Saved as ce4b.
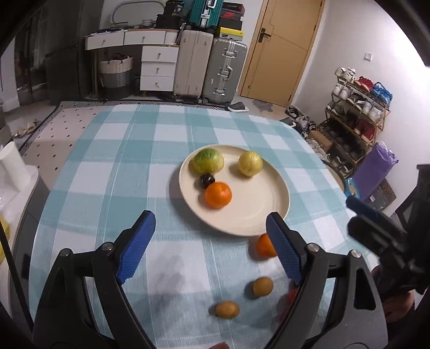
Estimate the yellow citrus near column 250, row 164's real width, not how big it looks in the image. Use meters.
0.049

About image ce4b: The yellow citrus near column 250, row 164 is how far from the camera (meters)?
0.293

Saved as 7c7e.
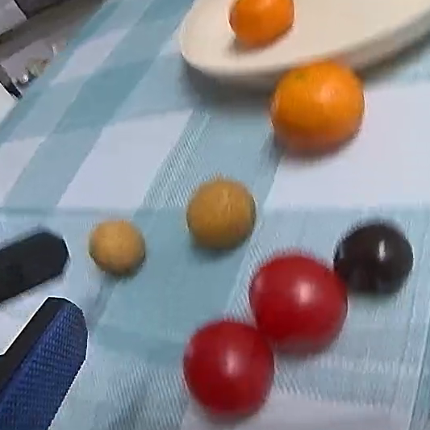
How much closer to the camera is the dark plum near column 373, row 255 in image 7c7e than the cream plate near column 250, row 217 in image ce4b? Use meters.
0.105

